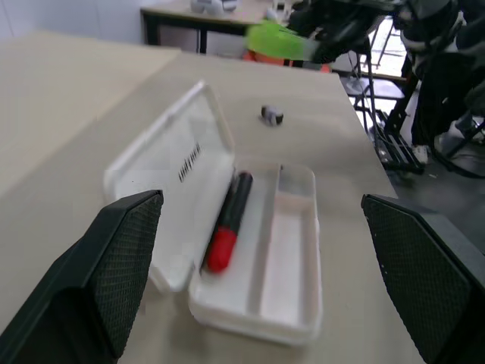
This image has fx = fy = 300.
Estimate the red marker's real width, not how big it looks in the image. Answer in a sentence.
The physical width of the red marker comes out to 16 millimetres.
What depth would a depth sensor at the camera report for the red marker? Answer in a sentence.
The distance from the camera to the red marker comes out to 215 millimetres.
